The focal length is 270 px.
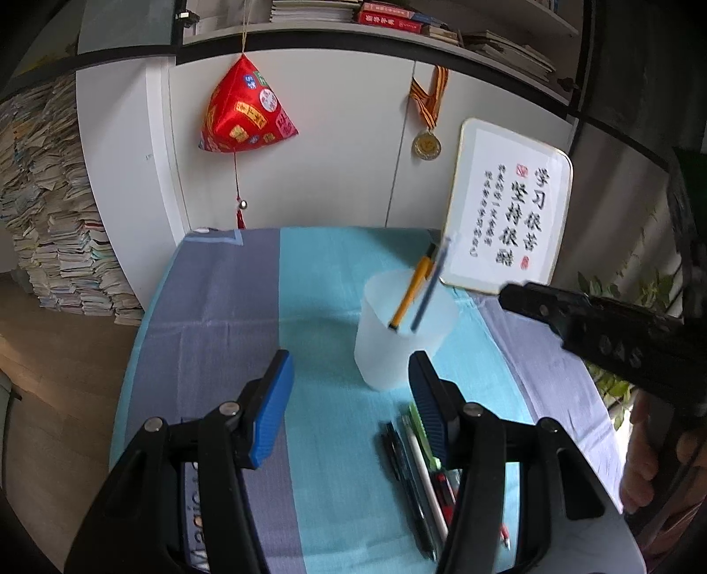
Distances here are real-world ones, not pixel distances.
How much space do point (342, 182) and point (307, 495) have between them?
0.589 meters

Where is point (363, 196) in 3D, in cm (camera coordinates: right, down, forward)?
(1.9, -22.1, 62.3)

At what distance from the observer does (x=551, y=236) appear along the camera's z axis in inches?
12.64

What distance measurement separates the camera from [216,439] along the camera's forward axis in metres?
0.060

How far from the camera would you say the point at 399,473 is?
0.609 feet

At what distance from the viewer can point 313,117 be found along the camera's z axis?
1.550 ft

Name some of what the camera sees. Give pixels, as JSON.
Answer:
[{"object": "cup", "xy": [404, 329]}]

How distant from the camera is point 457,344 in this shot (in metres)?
0.294

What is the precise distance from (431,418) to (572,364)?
347 millimetres

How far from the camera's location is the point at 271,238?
1.315 feet

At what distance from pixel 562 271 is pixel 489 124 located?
26.21 inches

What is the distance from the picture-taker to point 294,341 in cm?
27.5

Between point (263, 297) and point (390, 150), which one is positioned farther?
point (390, 150)

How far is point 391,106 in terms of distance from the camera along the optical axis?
0.476m

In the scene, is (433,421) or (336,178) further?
(336,178)

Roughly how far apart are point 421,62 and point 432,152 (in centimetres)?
21.8

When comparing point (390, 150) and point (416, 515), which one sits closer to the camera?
point (416, 515)

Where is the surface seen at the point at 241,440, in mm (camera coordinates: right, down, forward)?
(-34, 45, 67)
